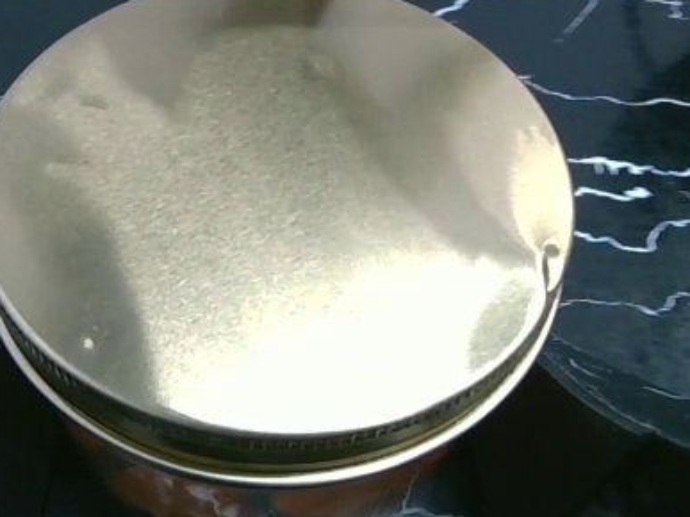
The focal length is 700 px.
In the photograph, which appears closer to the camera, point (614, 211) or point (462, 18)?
point (614, 211)

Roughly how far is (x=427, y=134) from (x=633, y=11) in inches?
6.80

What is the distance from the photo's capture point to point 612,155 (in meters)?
0.196

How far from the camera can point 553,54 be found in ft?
0.715

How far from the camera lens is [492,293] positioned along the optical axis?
0.088 meters

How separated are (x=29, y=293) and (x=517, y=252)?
6.1cm

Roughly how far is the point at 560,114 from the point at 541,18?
1.76 inches

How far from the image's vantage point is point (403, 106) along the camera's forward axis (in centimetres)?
10.2

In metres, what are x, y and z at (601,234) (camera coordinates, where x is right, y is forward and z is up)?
(0.064, 0.180, 0.006)

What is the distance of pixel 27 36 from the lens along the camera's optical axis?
19.8 centimetres

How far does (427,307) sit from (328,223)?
0.054ft

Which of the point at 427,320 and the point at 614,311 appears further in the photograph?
the point at 614,311

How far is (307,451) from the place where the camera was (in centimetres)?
8.1

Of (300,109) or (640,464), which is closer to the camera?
(640,464)

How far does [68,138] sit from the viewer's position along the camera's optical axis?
92 mm

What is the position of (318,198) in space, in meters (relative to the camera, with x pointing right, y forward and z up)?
(-0.004, 0.092, 0.008)

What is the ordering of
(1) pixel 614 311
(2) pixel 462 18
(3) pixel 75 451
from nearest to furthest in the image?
(3) pixel 75 451 < (1) pixel 614 311 < (2) pixel 462 18

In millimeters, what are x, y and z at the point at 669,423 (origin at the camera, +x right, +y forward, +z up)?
(35, 79, -18)

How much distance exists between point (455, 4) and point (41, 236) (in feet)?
0.594

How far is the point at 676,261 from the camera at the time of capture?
0.178m

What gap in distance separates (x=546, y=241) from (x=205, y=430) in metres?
0.049

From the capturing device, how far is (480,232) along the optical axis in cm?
9.2

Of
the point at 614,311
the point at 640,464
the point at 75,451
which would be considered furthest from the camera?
the point at 614,311
